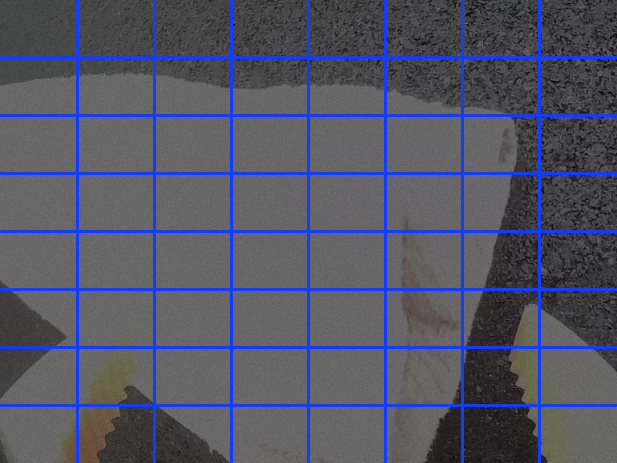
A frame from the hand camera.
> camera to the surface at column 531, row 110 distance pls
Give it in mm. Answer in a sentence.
I'd say 116 millimetres.
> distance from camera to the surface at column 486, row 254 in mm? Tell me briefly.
Depth: 109 millimetres.
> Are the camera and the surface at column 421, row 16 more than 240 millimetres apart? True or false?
false
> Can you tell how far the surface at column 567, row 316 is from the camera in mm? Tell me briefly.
Estimated at 106 millimetres.
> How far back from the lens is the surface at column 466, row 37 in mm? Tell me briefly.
Maybe 127 millimetres.
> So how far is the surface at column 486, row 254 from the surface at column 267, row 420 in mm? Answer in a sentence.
My estimate is 68 millimetres.
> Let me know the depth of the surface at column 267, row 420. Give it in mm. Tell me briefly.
Approximately 130 millimetres.
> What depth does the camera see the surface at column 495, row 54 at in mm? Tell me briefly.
Somewhere near 123 millimetres.
